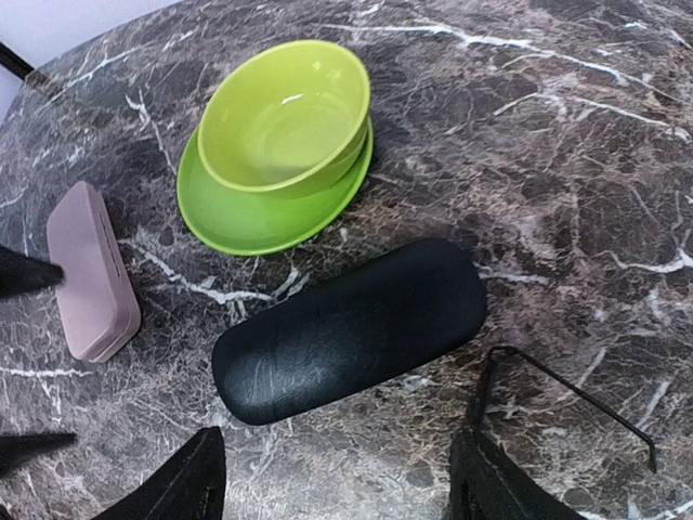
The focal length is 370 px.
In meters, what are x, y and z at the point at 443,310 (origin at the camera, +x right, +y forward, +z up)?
(0.053, 0.177, -0.024)

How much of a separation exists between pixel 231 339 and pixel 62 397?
0.747 ft

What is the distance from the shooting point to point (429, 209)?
225mm

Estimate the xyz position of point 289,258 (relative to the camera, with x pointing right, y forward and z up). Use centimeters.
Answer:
(-3.0, 24.1, 0.2)

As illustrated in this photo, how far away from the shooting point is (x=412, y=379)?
7.93 inches

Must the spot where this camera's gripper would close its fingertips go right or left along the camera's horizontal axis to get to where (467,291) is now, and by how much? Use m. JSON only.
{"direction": "right", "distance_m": 0.065}

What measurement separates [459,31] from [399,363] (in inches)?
10.38

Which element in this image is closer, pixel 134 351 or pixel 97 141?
pixel 134 351

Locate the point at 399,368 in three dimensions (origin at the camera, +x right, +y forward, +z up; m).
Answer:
(0.031, 0.176, -0.053)

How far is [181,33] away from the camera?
36.1 centimetres

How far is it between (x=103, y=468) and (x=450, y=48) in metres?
0.451

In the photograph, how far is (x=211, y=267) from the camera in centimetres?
25.6

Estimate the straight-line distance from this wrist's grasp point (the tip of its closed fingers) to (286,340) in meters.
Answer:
0.097

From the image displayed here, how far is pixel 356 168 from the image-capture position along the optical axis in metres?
0.227

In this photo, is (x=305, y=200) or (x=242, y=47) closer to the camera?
(x=305, y=200)

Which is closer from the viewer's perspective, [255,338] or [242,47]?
[255,338]

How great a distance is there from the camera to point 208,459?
0.085 metres

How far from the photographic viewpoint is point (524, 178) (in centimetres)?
21.4

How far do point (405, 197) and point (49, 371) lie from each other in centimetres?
36.5

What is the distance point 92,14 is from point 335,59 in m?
0.525

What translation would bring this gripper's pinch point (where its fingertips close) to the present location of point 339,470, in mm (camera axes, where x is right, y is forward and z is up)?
(1, 103, -73)

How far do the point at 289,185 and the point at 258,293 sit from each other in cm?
8.3

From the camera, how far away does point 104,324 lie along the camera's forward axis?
0.234 m

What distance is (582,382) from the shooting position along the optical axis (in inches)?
6.82

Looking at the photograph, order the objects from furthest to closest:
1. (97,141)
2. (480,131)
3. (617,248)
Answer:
(97,141) → (480,131) → (617,248)

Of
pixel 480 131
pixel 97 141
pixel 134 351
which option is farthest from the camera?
pixel 97 141

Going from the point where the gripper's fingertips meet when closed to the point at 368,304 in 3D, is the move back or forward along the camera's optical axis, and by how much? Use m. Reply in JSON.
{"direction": "forward", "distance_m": 0.089}
